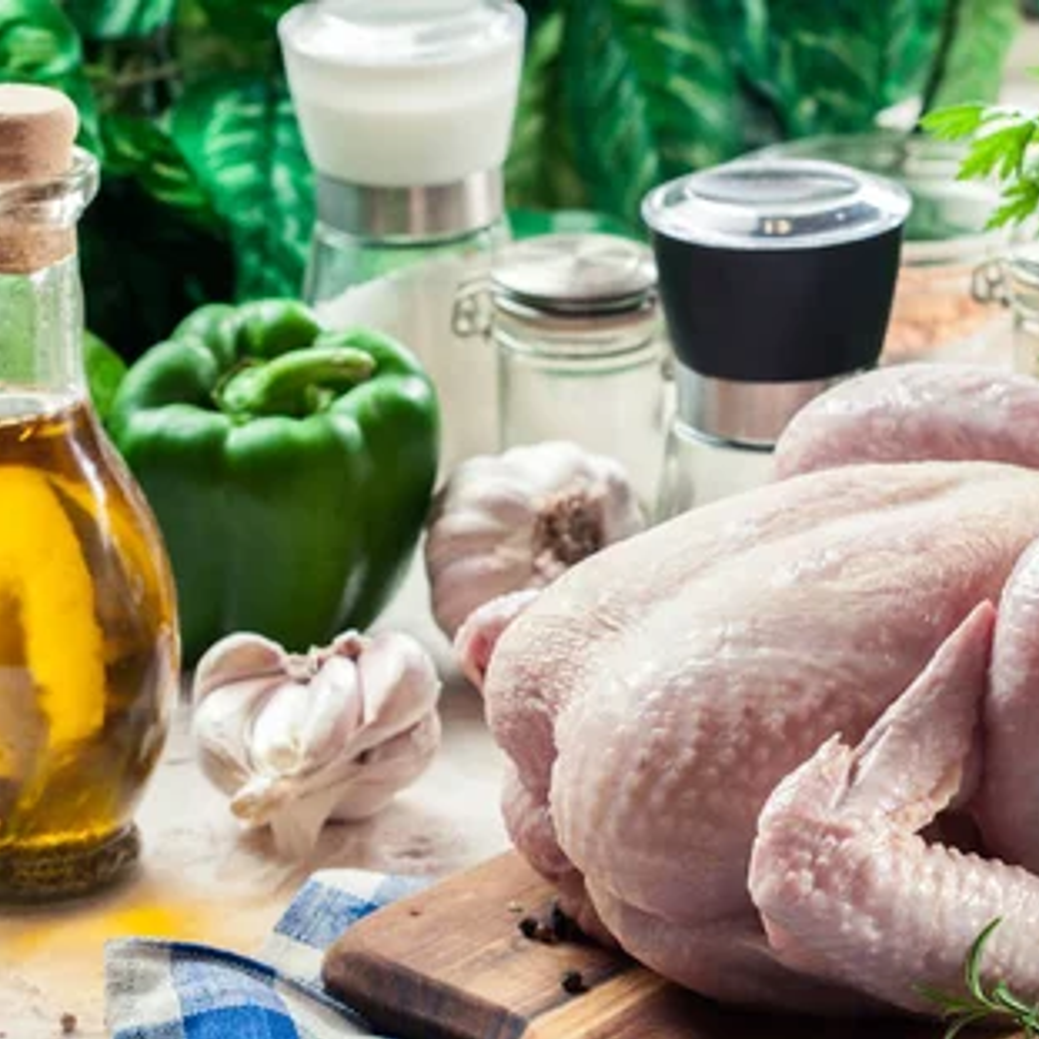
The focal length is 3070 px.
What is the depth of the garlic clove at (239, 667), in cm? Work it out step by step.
Endpoints: (191, 687), (289, 655)
True size ≈ 7.3 cm
Size in the image = √((289 − 191)² + (687 − 655)²) = 103 px
Distance from the camera = focal length × true size / size in the image = 3070 × 7.3 / 103 = 217.6 cm
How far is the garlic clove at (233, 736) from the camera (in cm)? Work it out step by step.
Endpoints: (249, 678), (228, 796)
True size ≈ 8.3 cm
Size in the image = √((249 − 228)² + (796 − 678)²) = 120 px
Distance from the camera = focal length × true size / size in the image = 3070 × 8.3 / 120 = 212.3 cm
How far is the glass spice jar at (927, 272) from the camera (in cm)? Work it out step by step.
Endpoints: (843, 134), (984, 358)
True size ≈ 23.3 cm
Size in the image = √((984 − 843)² + (358 − 134)²) = 265 px
Distance from the camera = focal length × true size / size in the image = 3070 × 23.3 / 265 = 269.9 cm
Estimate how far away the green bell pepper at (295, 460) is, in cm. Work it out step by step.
Endpoints: (286, 300), (286, 648)
True size ≈ 26.6 cm
Size in the image = 648 − 300 = 348 px
Distance from the camera = focal length × true size / size in the image = 3070 × 26.6 / 348 = 234.7 cm
